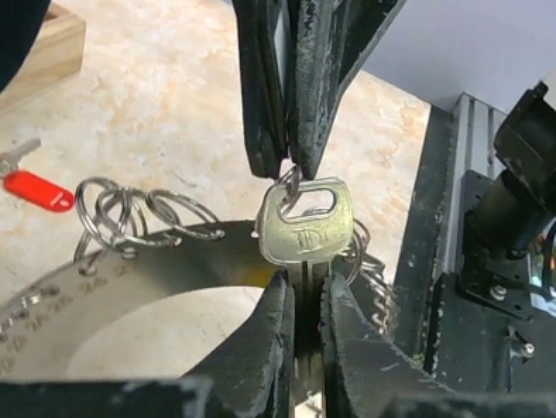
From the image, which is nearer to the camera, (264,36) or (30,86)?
(264,36)

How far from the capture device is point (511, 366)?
0.408 m

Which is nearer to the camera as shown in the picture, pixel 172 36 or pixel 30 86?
pixel 30 86

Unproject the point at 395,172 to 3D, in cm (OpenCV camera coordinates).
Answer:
(12.2, -3.7, 56.5)

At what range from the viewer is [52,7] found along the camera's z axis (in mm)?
465

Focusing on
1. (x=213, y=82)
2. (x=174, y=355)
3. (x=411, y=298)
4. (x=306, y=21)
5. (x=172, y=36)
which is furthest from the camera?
(x=172, y=36)

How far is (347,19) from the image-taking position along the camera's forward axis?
14.7 centimetres

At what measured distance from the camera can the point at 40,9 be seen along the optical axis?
32.8cm

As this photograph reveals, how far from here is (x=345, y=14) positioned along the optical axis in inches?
5.56

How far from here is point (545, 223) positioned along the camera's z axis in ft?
1.560

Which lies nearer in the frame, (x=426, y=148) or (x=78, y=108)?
(x=78, y=108)

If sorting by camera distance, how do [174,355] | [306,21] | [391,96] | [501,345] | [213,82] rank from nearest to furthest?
1. [306,21]
2. [174,355]
3. [501,345]
4. [213,82]
5. [391,96]

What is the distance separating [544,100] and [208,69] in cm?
32.9

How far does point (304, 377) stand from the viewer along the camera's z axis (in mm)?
131

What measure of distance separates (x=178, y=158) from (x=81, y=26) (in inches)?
5.41

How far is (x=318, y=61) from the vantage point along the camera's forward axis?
11.1 centimetres

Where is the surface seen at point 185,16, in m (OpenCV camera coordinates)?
(-0.108, -0.226, 0.655)

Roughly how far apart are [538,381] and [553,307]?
100 mm

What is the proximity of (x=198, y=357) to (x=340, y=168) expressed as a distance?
0.262 meters

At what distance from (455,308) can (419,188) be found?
16.8 centimetres

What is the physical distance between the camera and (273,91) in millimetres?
113

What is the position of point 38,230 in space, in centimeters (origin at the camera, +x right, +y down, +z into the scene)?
(-15.4, 1.4, 36.4)

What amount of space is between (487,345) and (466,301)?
0.141 ft
